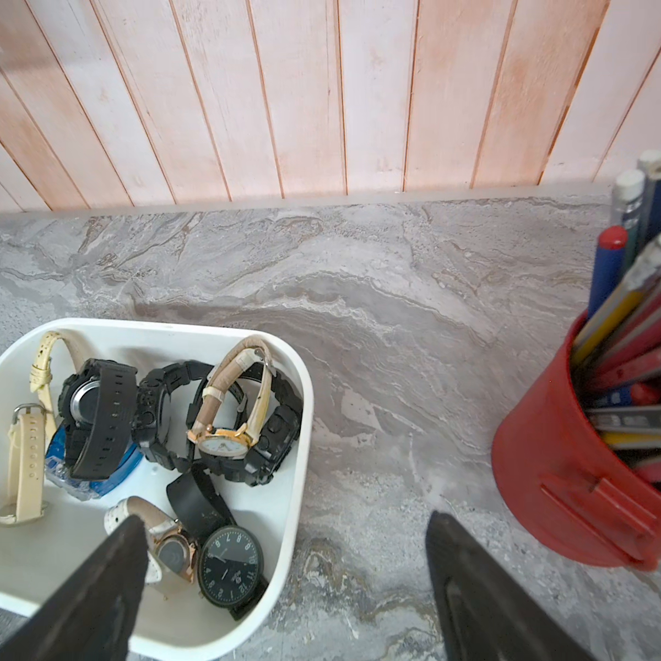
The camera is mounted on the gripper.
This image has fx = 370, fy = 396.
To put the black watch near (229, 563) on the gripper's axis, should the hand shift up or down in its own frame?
down
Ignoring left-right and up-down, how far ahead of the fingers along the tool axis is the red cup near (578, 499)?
5.1 cm
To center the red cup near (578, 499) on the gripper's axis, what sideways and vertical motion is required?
12.4 cm right; 4.7 cm down
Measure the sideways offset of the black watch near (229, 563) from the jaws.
3.8 cm left
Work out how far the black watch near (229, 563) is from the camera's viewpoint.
22.5 cm
